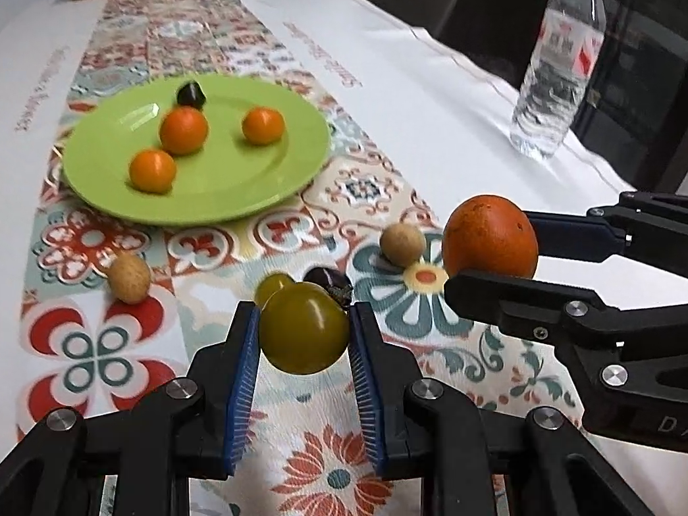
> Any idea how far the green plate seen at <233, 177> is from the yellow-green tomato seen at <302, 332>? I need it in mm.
Measured point to point, the green plate seen at <233, 177> and the yellow-green tomato seen at <302, 332> are 204 millimeters apart.
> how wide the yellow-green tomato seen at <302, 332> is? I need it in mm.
The width of the yellow-green tomato seen at <302, 332> is 26 millimeters.
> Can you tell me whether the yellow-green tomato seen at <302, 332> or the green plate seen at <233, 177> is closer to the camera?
The nearer to the camera, of the yellow-green tomato seen at <302, 332> and the green plate seen at <233, 177>, is the yellow-green tomato.
